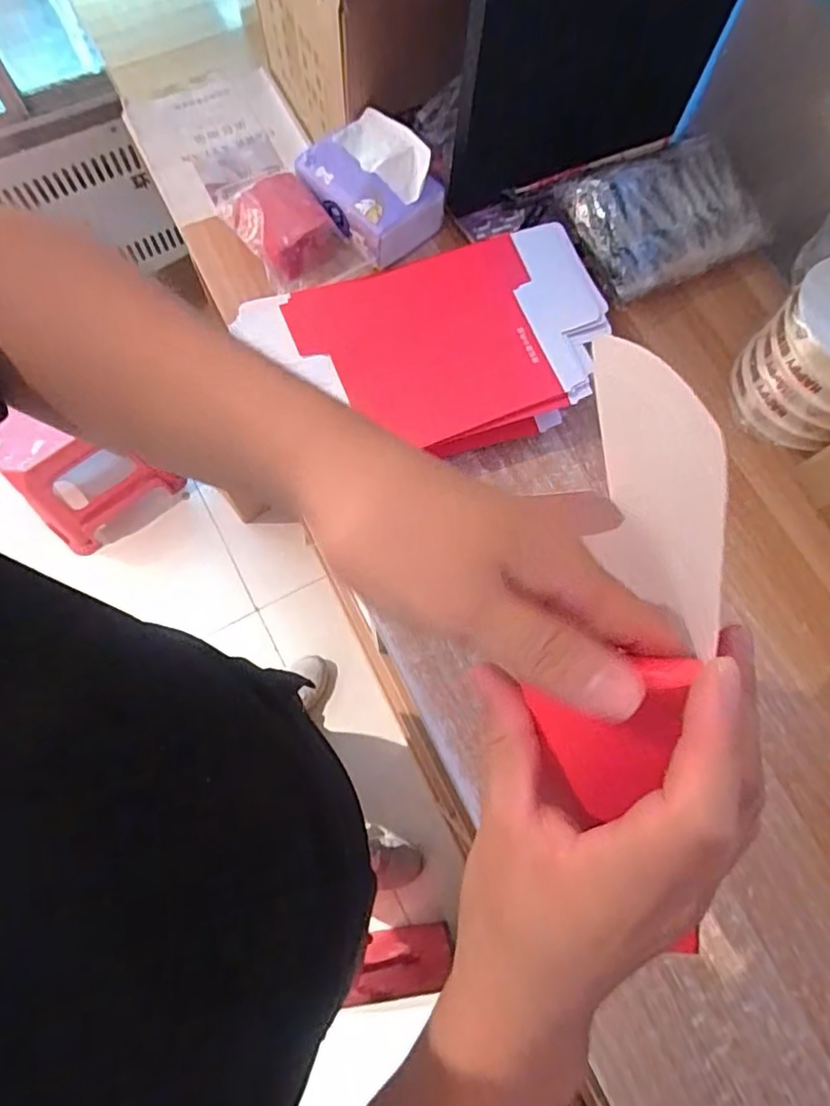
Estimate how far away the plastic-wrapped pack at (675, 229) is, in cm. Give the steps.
Endpoints: (579, 251), (743, 185)
Actual size ≈ 19.4 cm
Size in pixels = √((743 - 579)² + (251 - 185)²) = 177 px
Focal length ≈ 590 px
Depth = focal length · actual size / size in pixels = 590 · 19.4 / 177 = 64.7 cm
